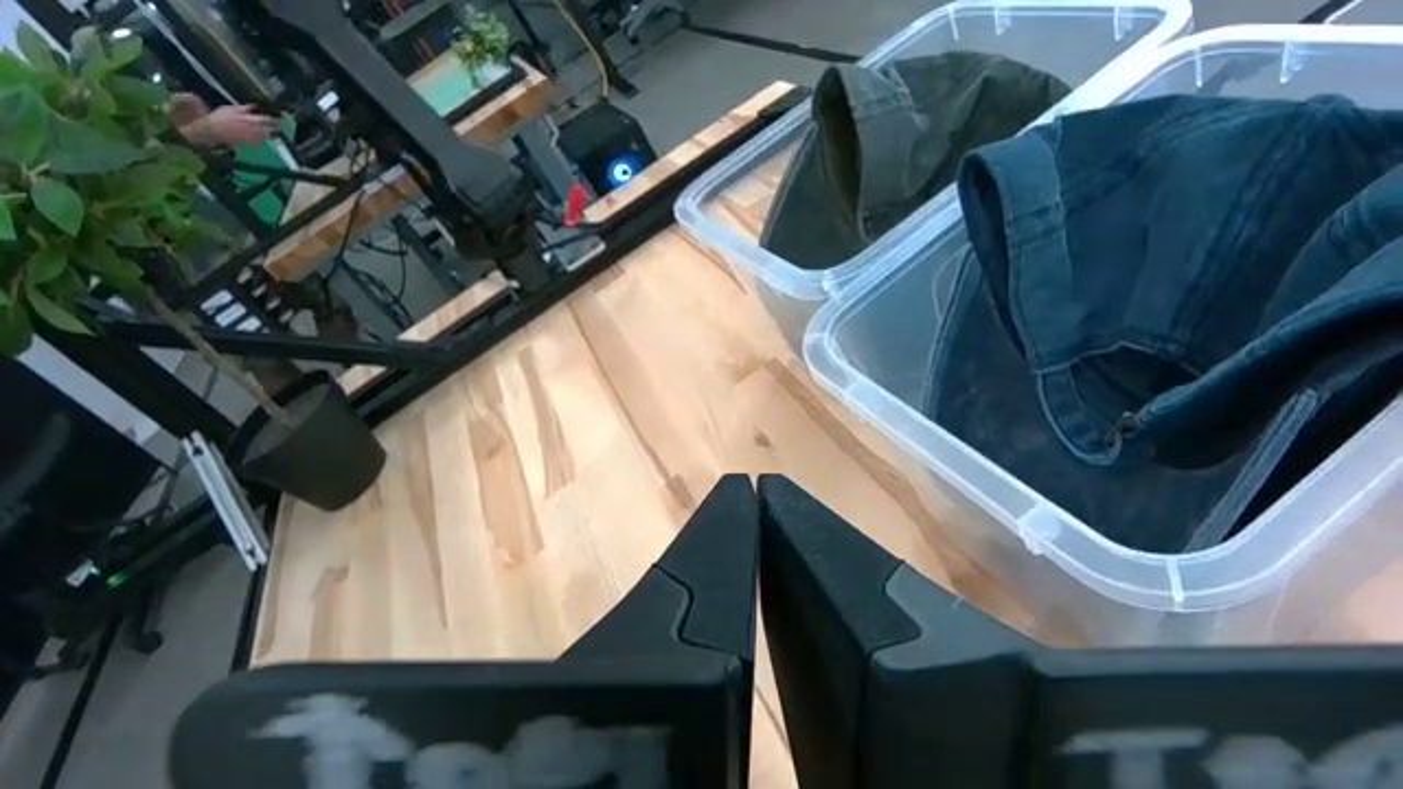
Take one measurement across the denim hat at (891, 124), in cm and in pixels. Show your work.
Physical size ≈ 17.0 cm
Edge pixels: (767, 218), (984, 55)
Apparent size = √((984 - 767)² + (218 - 55)²) = 271 px
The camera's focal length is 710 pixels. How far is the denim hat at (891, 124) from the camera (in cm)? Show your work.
Depth = focal length · physical size / apparent size = 710 · 17.0 / 271 = 44.5 cm
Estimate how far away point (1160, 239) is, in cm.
28.5
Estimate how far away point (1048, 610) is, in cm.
32.4
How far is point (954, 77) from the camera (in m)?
0.45
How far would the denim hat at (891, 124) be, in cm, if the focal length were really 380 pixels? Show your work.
Depth = focal length · physical size / apparent size = 380 · 17.0 / 271 = 23.8 cm
